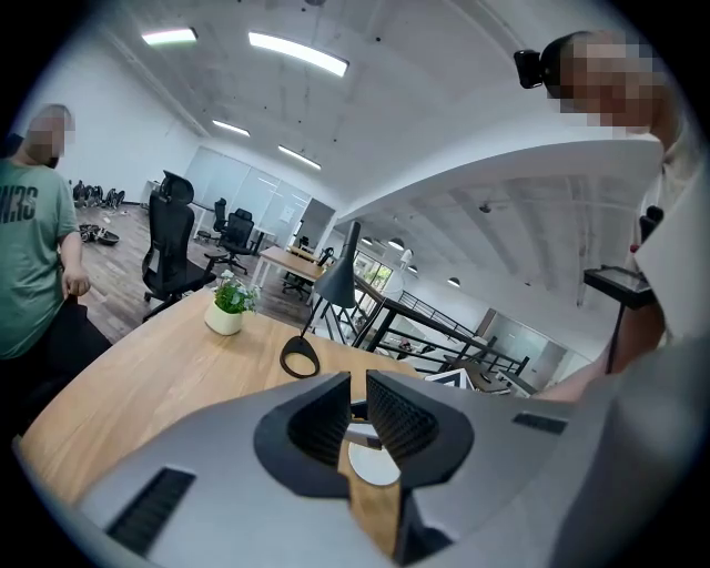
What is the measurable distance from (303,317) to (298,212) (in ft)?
12.419

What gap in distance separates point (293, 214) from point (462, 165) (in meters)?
4.906

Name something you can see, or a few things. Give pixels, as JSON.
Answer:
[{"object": "plate", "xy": [375, 467]}]

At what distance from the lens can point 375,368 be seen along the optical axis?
75.0cm

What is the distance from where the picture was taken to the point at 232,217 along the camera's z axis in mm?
2630

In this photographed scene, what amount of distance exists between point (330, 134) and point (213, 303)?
15.200 feet

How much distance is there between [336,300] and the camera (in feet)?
1.474

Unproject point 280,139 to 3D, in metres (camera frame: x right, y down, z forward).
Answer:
(-2.192, -4.167, 3.569)

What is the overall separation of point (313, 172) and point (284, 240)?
235.5 centimetres

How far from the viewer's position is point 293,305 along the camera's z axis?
270.9cm

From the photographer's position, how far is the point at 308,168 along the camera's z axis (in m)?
4.509

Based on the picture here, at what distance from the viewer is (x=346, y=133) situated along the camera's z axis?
9.620ft

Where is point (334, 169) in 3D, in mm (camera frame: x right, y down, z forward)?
(-707, -3575, 4464)

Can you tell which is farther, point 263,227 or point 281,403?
point 263,227

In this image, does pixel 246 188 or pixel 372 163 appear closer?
pixel 372 163

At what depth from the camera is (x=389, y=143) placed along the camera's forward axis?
8.642 feet

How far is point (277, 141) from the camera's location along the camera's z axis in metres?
3.626

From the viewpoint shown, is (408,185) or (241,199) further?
(241,199)
